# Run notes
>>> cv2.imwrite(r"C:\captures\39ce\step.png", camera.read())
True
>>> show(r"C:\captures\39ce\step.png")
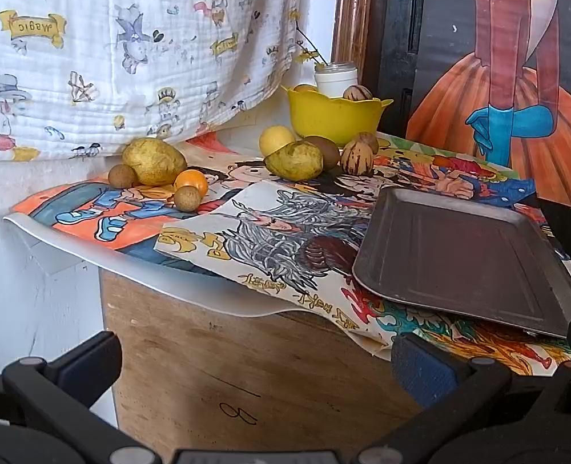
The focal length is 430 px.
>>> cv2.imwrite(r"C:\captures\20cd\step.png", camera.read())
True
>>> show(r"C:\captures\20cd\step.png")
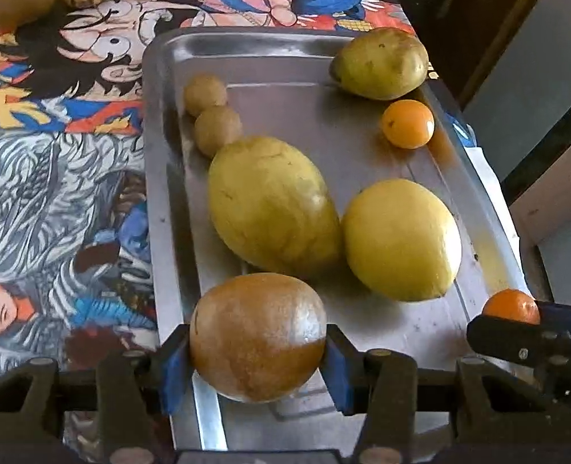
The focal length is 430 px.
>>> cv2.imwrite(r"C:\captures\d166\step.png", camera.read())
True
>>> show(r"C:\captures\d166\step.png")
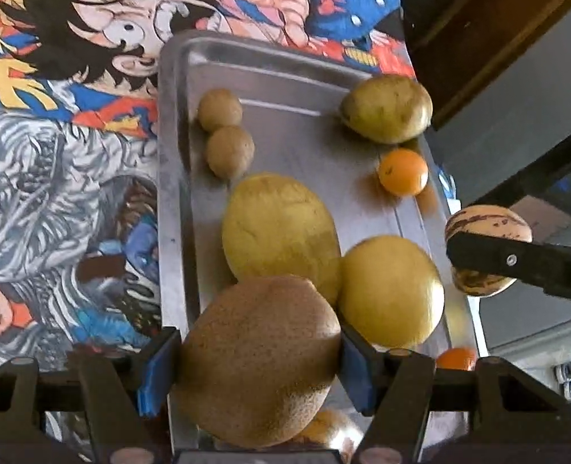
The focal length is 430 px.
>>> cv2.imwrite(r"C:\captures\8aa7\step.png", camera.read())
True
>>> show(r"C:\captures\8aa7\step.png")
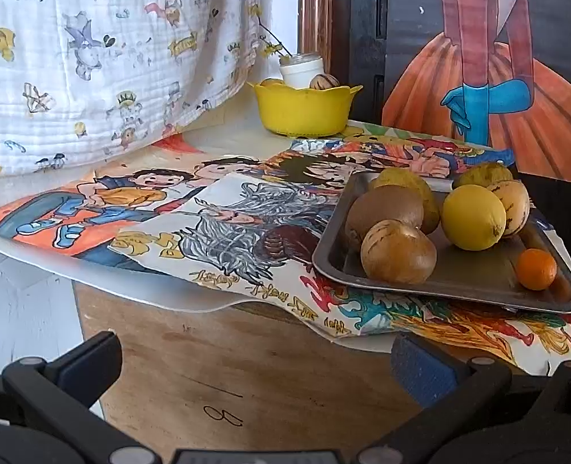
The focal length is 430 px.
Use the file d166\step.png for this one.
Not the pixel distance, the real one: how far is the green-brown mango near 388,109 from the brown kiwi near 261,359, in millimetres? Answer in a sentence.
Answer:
That's roughly 207 millimetres.
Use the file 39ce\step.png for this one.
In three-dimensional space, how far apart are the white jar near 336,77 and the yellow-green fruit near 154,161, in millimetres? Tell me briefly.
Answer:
Roughly 434 millimetres in a straight line.
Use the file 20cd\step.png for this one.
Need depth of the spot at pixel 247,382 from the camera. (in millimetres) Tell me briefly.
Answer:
Somewhere near 122 millimetres.
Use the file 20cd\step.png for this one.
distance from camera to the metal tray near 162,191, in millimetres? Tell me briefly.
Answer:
200 millimetres, roughly.
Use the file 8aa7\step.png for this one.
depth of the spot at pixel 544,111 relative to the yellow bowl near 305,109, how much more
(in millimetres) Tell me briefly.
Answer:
231 millimetres, approximately.
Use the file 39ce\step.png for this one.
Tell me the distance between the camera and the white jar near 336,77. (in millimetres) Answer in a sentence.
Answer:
Its depth is about 732 millimetres.
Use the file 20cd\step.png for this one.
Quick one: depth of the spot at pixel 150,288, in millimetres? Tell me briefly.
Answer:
Looks like 179 millimetres.
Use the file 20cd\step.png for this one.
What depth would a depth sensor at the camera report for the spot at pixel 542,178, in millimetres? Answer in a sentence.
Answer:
The depth is 726 millimetres.
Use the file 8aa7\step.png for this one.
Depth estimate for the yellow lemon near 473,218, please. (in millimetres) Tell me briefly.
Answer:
Close to 322 millimetres.
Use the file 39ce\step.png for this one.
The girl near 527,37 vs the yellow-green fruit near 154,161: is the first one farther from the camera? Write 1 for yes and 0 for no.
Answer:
1
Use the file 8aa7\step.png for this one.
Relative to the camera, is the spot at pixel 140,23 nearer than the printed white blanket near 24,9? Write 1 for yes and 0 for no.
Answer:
0
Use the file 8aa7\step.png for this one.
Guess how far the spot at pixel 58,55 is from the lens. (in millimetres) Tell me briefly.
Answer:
343 millimetres from the camera.
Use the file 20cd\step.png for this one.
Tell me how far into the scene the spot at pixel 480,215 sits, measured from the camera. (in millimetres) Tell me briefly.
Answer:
Roughly 246 millimetres.
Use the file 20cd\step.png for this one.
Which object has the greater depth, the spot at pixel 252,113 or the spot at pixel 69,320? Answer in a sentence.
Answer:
My answer is the spot at pixel 252,113.
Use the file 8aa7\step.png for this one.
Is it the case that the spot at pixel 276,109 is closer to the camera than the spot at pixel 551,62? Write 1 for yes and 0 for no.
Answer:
1
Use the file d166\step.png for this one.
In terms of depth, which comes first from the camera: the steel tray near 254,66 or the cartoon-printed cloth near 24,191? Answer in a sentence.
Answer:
The cartoon-printed cloth sits closer.
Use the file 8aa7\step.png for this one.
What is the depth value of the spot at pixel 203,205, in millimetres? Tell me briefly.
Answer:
Looks like 405 millimetres.
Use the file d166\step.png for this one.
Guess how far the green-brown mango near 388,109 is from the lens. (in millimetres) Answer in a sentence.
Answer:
Its depth is about 270 millimetres.
